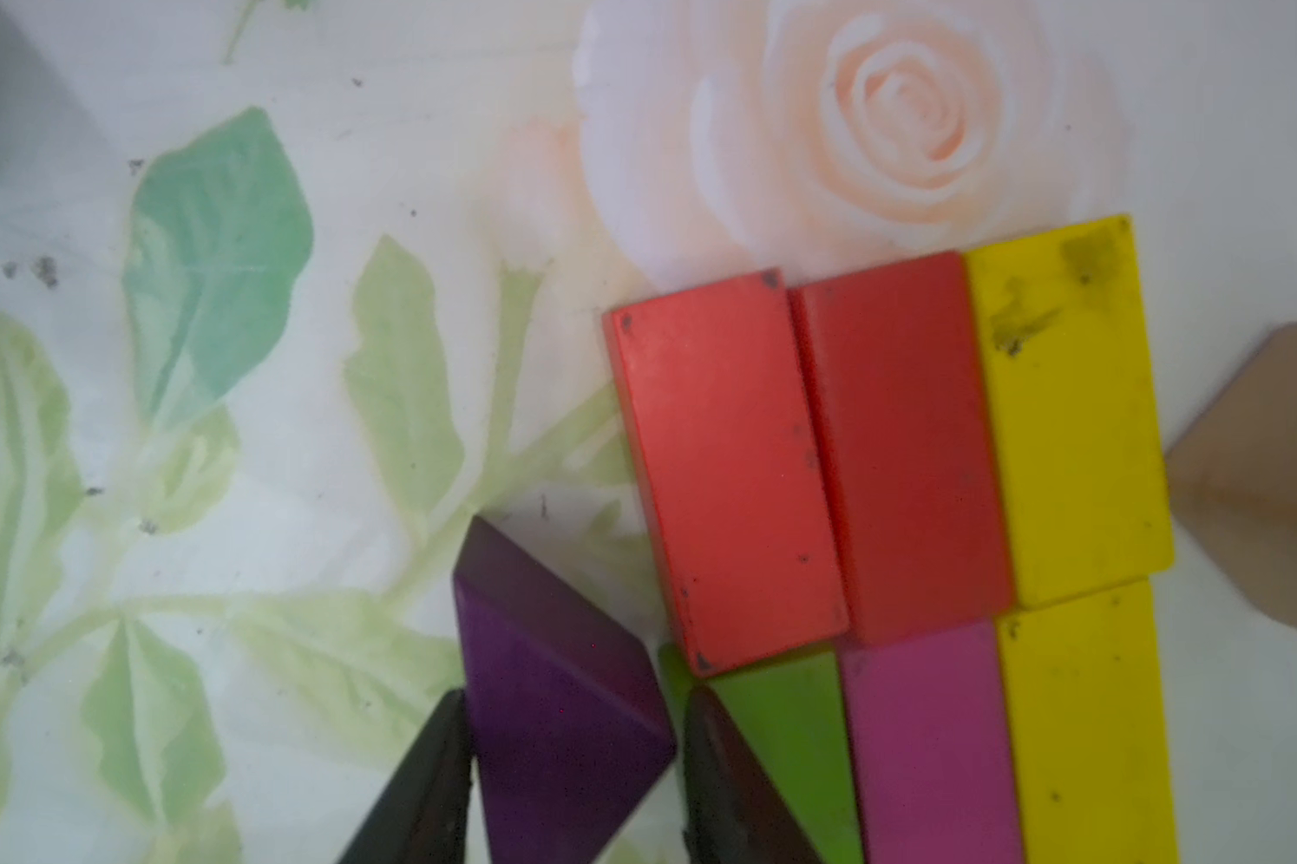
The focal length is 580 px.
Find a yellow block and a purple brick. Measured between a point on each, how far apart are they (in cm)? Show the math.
Yellow block: at (1057, 293), depth ~ 9.9 cm
Purple brick: at (925, 687), depth ~ 10.3 cm
Gap in the image plane ~ 6.7 cm
Depth gap = 10.3 - 9.9 = 0.4 cm
Total distance = sqrt(gap in the image plane**2 + depth gap**2) = sqrt(6.7**2 + 0.4**2) = 6.7 cm
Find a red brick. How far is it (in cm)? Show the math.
Position in the image: (705, 358)
Opposite edges: (690, 290), (771, 655)
Span in pixels = sqrt((771 - 690)**2 + (655 - 290)**2) = 374 px
True span ~ 6.0 cm
Distance = focal length * true span / span in pixels = 580 * 6.0 / 374 = 9.3 cm
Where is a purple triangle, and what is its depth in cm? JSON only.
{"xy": [572, 730], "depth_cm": 8.2}
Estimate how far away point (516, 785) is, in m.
0.083
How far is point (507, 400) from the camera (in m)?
0.109
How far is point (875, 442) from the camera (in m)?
0.099
